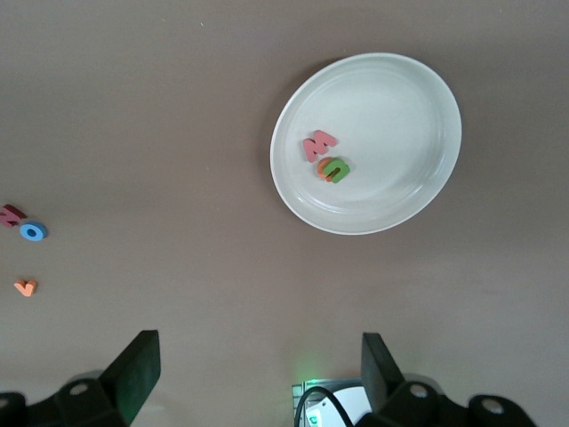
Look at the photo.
Prompt: does the tool need to go right to center on the cream-beige round plate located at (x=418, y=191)
(yes/no)
Response: yes

Prompt: What's the approach-axis offset to the cream-beige round plate from the fingertips? Give it in mm.
Response: 237 mm

Prompt: tell me up or down in the wrist image to point at the cream-beige round plate
Response: up

